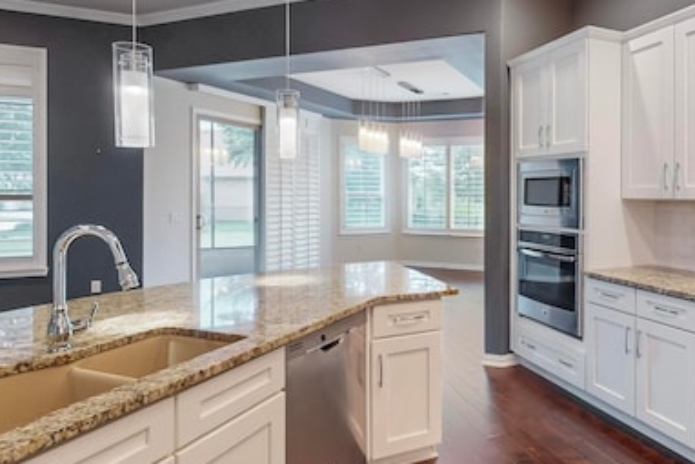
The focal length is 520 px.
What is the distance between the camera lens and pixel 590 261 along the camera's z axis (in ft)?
10.5

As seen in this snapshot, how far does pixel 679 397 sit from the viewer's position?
8.40 feet

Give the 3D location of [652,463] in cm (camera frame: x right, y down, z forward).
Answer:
(153, 114, 265)

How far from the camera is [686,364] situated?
2.50 metres

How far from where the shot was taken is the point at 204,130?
6014 mm

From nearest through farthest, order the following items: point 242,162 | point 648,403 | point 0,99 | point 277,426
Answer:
point 277,426 < point 648,403 < point 0,99 < point 242,162

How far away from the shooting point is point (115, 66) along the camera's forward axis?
1913 millimetres

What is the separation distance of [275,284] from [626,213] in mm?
2264

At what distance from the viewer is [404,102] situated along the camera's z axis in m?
8.58

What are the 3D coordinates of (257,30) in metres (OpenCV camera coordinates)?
(-0.82, -1.87, 4.71)

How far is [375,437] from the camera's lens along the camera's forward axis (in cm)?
251

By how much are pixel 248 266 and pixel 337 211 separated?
7.81 feet

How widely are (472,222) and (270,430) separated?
7372mm

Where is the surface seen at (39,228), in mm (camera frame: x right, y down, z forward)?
(-2857, -52, 4977)

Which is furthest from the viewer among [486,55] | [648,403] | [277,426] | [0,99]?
[0,99]

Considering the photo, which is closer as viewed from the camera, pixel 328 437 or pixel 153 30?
pixel 328 437

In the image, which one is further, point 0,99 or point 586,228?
point 0,99

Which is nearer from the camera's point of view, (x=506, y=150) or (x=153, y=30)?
(x=506, y=150)

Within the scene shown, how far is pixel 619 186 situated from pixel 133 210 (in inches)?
172

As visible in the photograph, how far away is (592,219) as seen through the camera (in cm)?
320

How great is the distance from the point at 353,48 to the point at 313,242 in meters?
4.05

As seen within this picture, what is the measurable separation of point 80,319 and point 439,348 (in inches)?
62.4

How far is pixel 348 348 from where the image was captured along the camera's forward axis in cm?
225
